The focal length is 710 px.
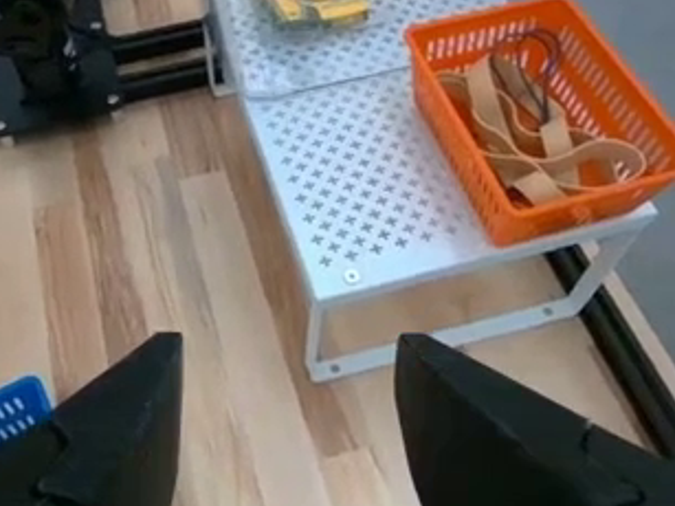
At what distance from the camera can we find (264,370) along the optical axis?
1.776 ft

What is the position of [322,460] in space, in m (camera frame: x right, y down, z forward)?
(-0.013, 0.146, 0.510)

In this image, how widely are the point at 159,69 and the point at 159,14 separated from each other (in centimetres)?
8.9

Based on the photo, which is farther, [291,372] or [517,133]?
[291,372]

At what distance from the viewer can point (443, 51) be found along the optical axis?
1.588 feet

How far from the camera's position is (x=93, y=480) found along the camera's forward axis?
0.195 ft

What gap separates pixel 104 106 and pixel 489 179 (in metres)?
0.394

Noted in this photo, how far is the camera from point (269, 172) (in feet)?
1.544

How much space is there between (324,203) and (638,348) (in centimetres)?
26.8

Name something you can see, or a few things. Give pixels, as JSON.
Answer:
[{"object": "tan rubber bands", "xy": [535, 137]}]

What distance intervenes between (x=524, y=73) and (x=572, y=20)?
1.67 inches

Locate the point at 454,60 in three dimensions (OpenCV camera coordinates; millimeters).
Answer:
(75, -128, 491)

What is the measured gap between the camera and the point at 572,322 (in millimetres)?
584

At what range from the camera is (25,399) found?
0.469 metres

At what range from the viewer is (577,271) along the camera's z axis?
59.0cm

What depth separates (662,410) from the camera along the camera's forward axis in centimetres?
53.8

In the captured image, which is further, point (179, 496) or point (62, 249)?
point (62, 249)

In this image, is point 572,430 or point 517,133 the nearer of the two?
point 572,430
